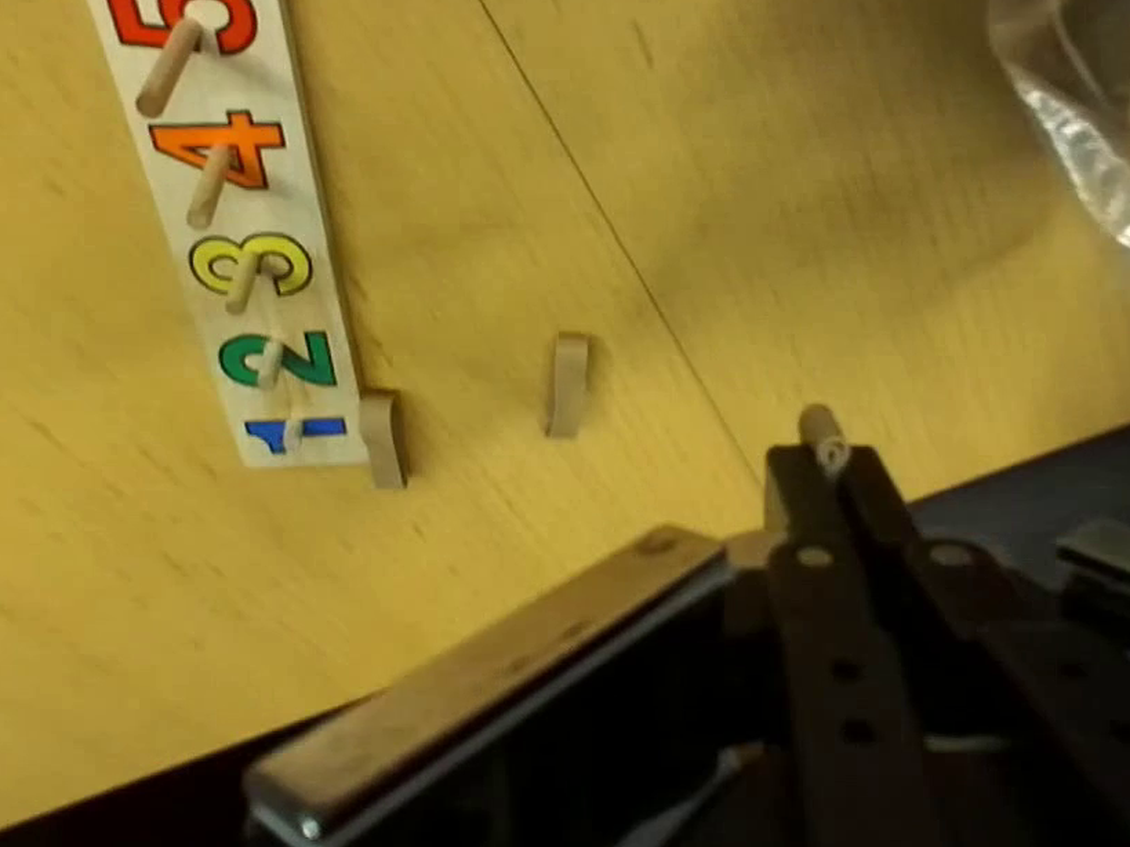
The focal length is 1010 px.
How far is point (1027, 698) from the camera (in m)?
0.093
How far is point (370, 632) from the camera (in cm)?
53.0
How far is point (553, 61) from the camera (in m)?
0.328
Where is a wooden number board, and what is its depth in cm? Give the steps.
Position in the image: (257, 207)
Edge pixels: (166, 231), (322, 188)
Apparent size = sqrt((322 - 166)**2 + (231 - 188)**2) = 162 px
Actual size ~ 5.6 cm
Depth = focal length * actual size / apparent size = 1010 * 5.6 / 162 = 34.9 cm
